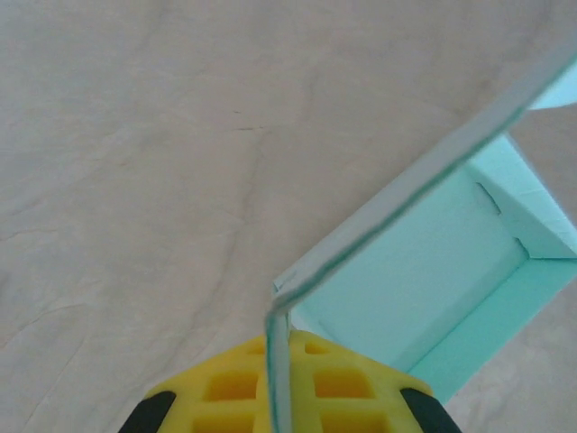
the depth at point (x=373, y=380)?
Answer:
66 millimetres
Guess how far point (x=200, y=409) is from the lens.
Answer:
58 millimetres
What's the camera depth reading for point (x=469, y=374)?
Answer:
207 millimetres
distance from camera to point (x=499, y=104)?
Answer:
256 millimetres
depth check: point (x=22, y=69) vs point (x=499, y=301), which is farther
Answer:
point (x=22, y=69)
How far into the scene is point (x=282, y=241), counting from the camera?
Answer:
239 millimetres
I'd like to know the distance between point (x=282, y=241) and point (x=469, y=374).
Answer:
138 millimetres
